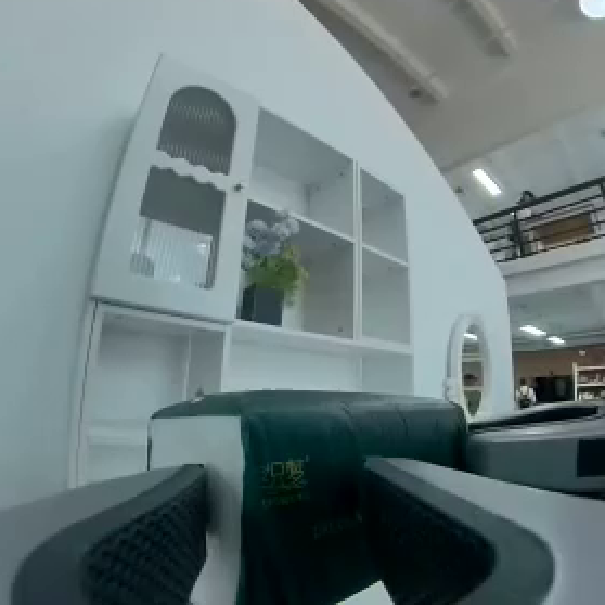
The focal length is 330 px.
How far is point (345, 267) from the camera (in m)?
0.985
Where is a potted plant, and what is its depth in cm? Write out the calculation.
Position in the image: (272, 265)
Opposite edges: (273, 324), (276, 220)
Span in pixels = sqrt((276 - 273)^2 + (324 - 220)^2) = 104 px
True span ≈ 26.6 cm
Depth = focal length * true span / span in pixels = 330 * 26.6 / 104 = 84.4 cm
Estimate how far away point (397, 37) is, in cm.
383.8
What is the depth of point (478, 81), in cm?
421.0
